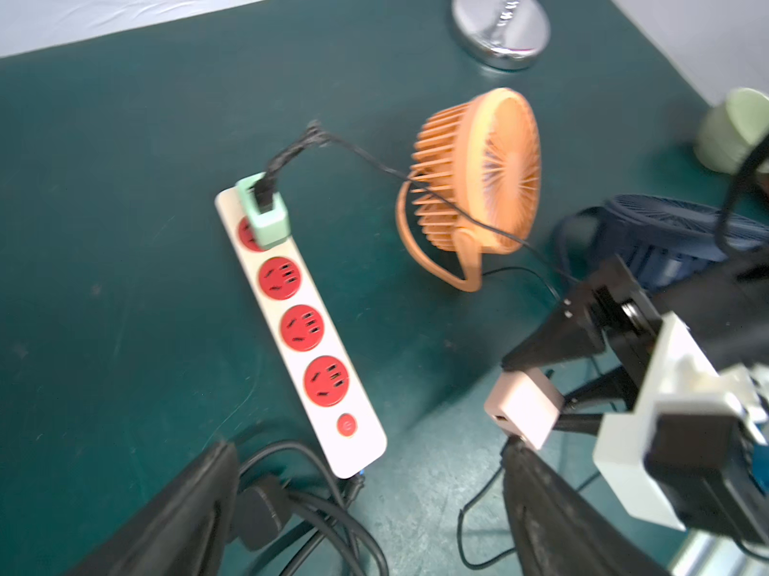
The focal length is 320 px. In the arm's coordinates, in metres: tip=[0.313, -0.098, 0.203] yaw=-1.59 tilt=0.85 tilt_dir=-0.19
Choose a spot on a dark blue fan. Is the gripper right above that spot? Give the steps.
Dark blue fan: pixel (672, 235)
Where the gripper would land: (331, 432)
Gap right in the picture ≈ 0.271 m
Gap up in the picture ≈ 0.142 m
Picture right, in the arm's axes = (cos(yaw), sin(yaw)) = (cos(-1.59), sin(-1.59)) = (-0.019, -1.000)
Picture up, in the arm's axes = (-sin(yaw), cos(yaw)) = (1.000, -0.019)
Move = gap right × picture right + gap up × picture up = 0.271 × (-0.019, -1.000) + 0.142 × (1.000, -0.019) = (0.137, -0.274) m
Target = tip + move = (0.313, -0.098) + (0.137, -0.274) = (0.450, -0.372) m
Distance to move = √(0.137² + (-0.274)²) = 0.306 m
Lined up (within 0.02 m)? 0.306 ≥ 0.02, so no
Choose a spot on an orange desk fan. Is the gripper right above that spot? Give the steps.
Orange desk fan: pixel (479, 175)
Where the gripper would land: (331, 432)
Gap right in the picture ≈ 0.096 m
Gap up in the picture ≈ 0.168 m
Picture right, in the arm's axes = (cos(yaw), sin(yaw)) = (cos(-1.59), sin(-1.59)) = (-0.019, -1.000)
Picture up, in the arm's axes = (-sin(yaw), cos(yaw)) = (1.000, -0.019)
Move = gap right × picture right + gap up × picture up = 0.096 × (-0.019, -1.000) + 0.168 × (1.000, -0.019) = (0.166, -0.099) m
Target = tip + move = (0.313, -0.098) + (0.166, -0.099) = (0.479, -0.197) m
Distance to move = √(0.166² + (-0.099)²) = 0.193 m
Lined up (within 0.02 m)? 0.193 ≥ 0.02, so no
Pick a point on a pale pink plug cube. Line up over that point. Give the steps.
Pale pink plug cube: pixel (523, 405)
Where the gripper would land: (331, 432)
Gap right in the picture ≈ 0.120 m
Gap up in the picture ≈ 0.017 m
Picture right, in the arm's axes = (cos(yaw), sin(yaw)) = (cos(-1.59), sin(-1.59)) = (-0.019, -1.000)
Picture up, in the arm's axes = (-sin(yaw), cos(yaw)) = (1.000, -0.019)
Move = gap right × picture right + gap up × picture up = 0.120 × (-0.019, -1.000) + 0.017 × (1.000, -0.019) = (0.015, -0.120) m
Target = tip + move = (0.313, -0.098) + (0.015, -0.120) = (0.328, -0.218) m
Distance to move = √(0.015² + (-0.120)²) = 0.121 m
Lined up to begin with (within 0.02 m)? 0.121 ≥ 0.02, so no
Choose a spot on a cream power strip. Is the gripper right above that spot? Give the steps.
Cream power strip: pixel (299, 325)
Where the gripper would land: (331, 432)
Gap right in the picture ≈ -0.029 m
Gap up in the picture ≈ 0.075 m
Picture right, in the arm's axes = (cos(yaw), sin(yaw)) = (cos(-1.59), sin(-1.59)) = (-0.019, -1.000)
Picture up, in the arm's axes = (-sin(yaw), cos(yaw)) = (1.000, -0.019)
Move = gap right × picture right + gap up × picture up = -0.029 × (-0.019, -1.000) + 0.075 × (1.000, -0.019) = (0.076, 0.028) m
Target = tip + move = (0.313, -0.098) + (0.076, 0.028) = (0.389, -0.070) m
Distance to move = √(0.076² + 0.028²) = 0.081 m
Lined up (within 0.02 m)? 0.081 ≥ 0.02, so no
